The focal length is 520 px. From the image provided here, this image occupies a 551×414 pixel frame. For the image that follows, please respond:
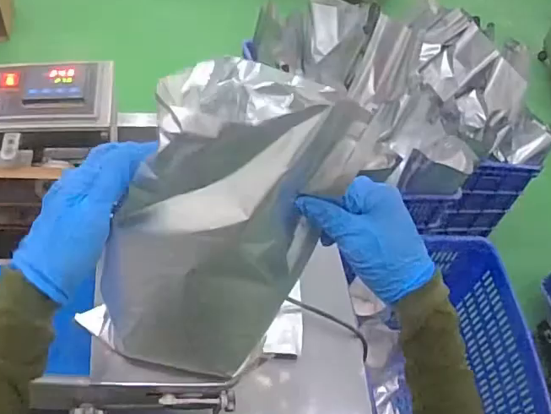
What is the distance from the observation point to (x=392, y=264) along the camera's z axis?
15.41 inches

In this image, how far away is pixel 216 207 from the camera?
0.378 m

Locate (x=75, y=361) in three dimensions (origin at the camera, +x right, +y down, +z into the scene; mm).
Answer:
(-198, 156, 479)

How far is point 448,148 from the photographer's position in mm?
1235

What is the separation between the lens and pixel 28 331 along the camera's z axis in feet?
1.021

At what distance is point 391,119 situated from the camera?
45.94 inches

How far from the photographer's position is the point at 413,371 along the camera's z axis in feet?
1.305

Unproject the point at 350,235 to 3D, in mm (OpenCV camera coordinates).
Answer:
(58, 21, 398)

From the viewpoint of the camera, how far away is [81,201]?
334 mm

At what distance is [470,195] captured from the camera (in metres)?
1.495

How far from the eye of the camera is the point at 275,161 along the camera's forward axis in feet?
1.182
